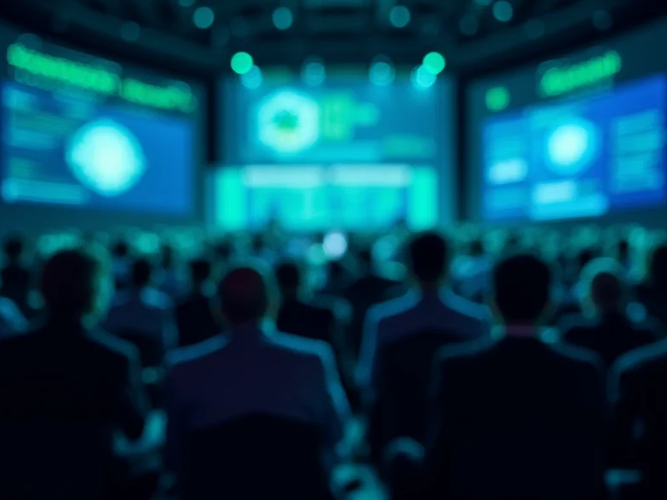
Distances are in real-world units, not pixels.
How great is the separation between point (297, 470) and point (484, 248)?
6687 millimetres

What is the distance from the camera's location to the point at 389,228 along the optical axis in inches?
642

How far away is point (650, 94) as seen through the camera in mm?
11575

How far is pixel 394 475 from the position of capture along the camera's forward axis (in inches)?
90.2

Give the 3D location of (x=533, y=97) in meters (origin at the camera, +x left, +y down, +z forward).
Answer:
(-3.83, -2.92, 14.57)

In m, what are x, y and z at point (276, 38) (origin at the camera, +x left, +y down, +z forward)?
(1.25, -4.65, 16.68)

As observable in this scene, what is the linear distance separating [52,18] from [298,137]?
5363mm

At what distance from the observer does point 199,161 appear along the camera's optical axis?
16388 millimetres

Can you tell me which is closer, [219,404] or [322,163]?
[219,404]

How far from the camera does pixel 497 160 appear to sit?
15381mm

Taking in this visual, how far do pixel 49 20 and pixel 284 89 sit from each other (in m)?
5.10

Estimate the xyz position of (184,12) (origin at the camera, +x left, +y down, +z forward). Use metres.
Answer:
(2.94, -4.69, 15.02)

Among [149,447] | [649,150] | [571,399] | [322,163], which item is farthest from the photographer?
[322,163]

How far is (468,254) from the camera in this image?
26.5ft

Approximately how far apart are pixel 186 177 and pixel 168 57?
2.48 metres

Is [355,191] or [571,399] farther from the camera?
[355,191]

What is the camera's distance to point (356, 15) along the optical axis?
51.0ft

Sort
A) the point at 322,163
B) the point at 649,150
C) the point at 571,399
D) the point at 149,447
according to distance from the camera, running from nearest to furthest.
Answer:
1. the point at 571,399
2. the point at 149,447
3. the point at 649,150
4. the point at 322,163

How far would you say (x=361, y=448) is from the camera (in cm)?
367

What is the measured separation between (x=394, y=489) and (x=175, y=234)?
13.8 meters

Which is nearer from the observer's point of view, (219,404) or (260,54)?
(219,404)

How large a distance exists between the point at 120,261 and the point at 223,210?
9730mm

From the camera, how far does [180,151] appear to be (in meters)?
15.8
